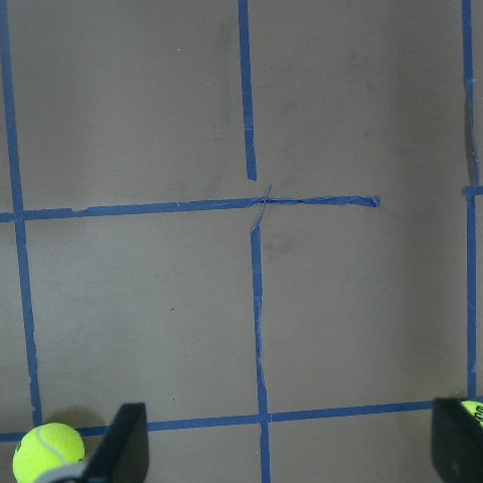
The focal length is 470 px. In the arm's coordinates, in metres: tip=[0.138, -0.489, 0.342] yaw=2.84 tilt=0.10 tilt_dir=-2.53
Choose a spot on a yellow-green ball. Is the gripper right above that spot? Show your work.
Yellow-green ball: at (49, 447)
Where the gripper would land: (245, 290)
Error right in the image ~ -0.196 m
Error up in the image ~ -0.144 m
Image right, in the arm's axes = (cos(yaw), sin(yaw)) = (cos(2.84), sin(2.84)) = (-0.955, 0.297)
Image up, in the arm's axes = (-sin(yaw), cos(yaw)) = (-0.297, -0.955)
Move = error right * image right + error up * image up = -0.196 * (-0.955, 0.297) + (-0.144) * (-0.297, -0.955) = (0.230, 0.079) m
Goal = tip + move = (0.138, -0.489) + (0.230, 0.079) = (0.368, -0.410) m
Length of the move = sqrt(0.230**2 + 0.079**2) = 0.243 m
Lined up (within 0.02 m)? 0.243 >= 0.02, so no
